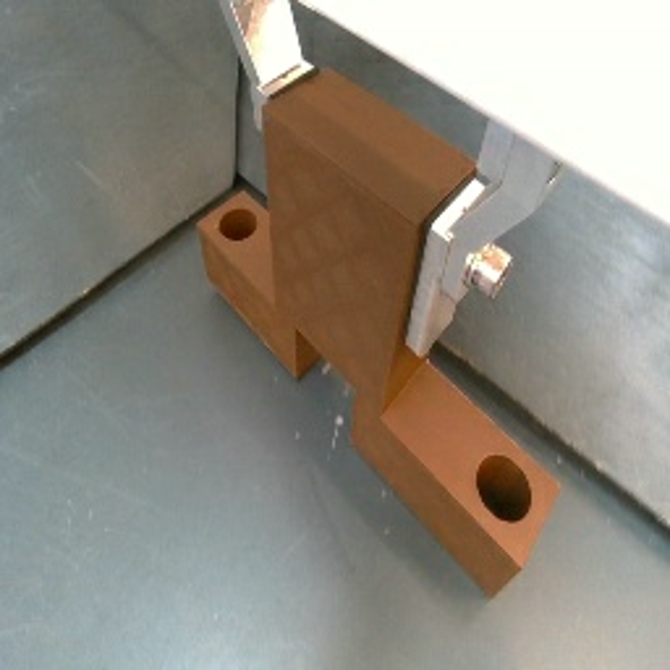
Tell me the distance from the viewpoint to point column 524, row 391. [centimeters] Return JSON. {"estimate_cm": 19.0}
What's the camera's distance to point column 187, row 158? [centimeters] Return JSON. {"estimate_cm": 25.3}
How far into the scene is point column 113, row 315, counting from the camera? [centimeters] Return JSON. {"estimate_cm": 22.3}
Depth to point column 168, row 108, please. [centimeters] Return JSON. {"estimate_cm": 24.6}
